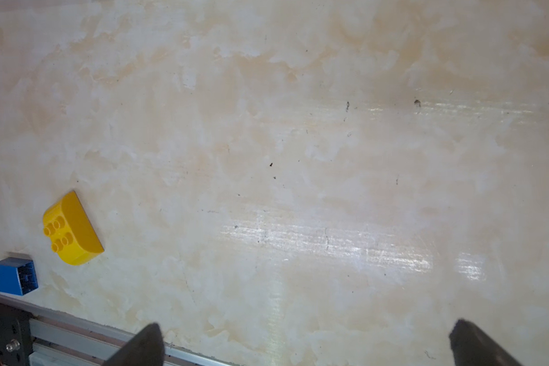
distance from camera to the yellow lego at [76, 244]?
The camera is 11.1 inches from the yellow lego at [76, 244].
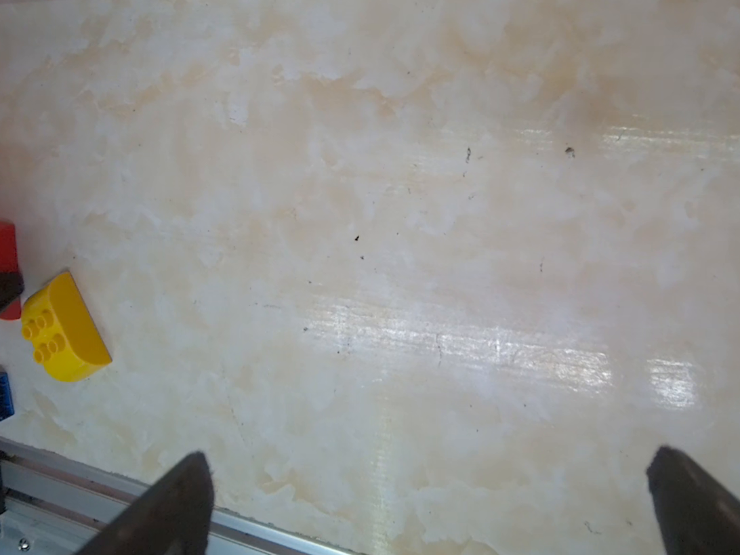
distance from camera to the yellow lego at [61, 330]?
The camera is 11.3 inches from the yellow lego at [61, 330].
